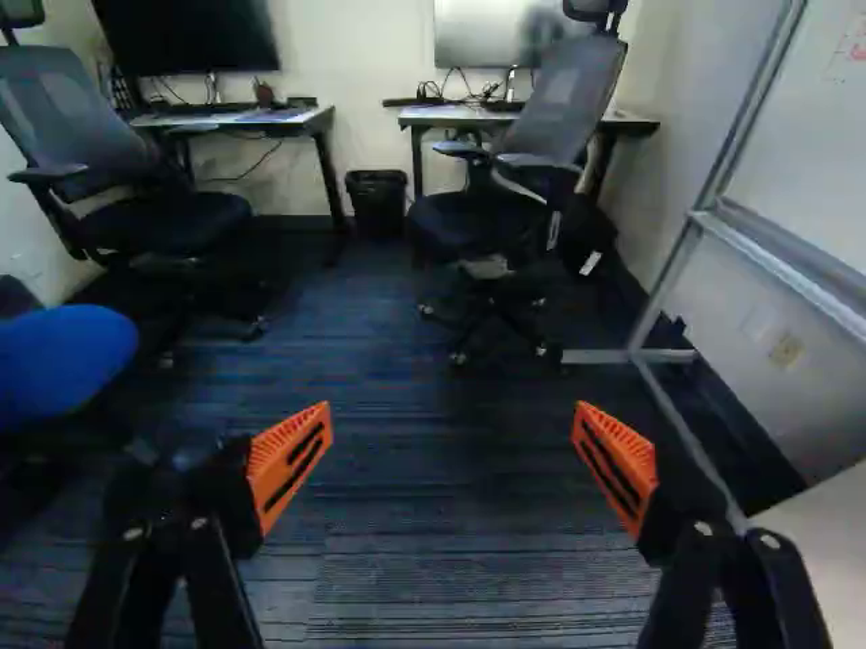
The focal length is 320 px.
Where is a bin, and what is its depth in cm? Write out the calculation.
Pixel: (376, 202)
Edge pixels: (376, 169), (376, 239)
Size in the image = 239 − 169 = 70 px
Real size ≈ 43.1 cm
Depth = focal length × real size ÷ size in the image = 320 × 43.1 ÷ 70 = 197.0 cm
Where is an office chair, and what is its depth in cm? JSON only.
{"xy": [521, 162], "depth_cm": 80.0}
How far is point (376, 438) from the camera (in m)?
1.10
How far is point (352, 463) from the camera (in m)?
1.04
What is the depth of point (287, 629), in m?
0.73
